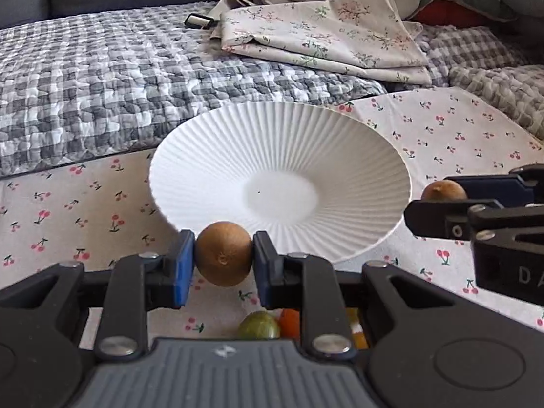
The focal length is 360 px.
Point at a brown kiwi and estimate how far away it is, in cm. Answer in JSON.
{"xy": [224, 252], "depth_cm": 13.2}
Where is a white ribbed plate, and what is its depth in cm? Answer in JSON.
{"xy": [351, 162], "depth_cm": 32.0}
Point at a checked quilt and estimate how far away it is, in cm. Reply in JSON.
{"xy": [72, 79], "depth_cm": 39.9}
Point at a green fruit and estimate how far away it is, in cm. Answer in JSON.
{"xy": [258, 325], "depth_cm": 19.3}
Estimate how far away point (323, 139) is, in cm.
34.9
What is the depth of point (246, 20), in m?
0.557
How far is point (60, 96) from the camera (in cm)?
37.9
